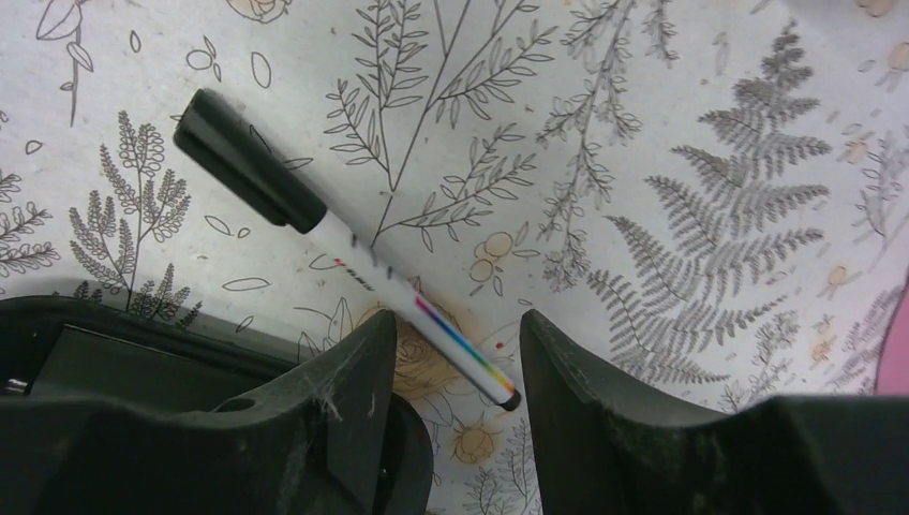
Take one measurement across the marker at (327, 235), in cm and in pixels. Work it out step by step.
True size: about 14.7 cm
Edges: (185, 111), (519, 404)
Size in pixels = sqrt((519 - 185)^2 + (404 - 111)^2) = 444 px
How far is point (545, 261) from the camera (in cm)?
16.0
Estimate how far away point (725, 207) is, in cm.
17.0
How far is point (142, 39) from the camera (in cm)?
10.7
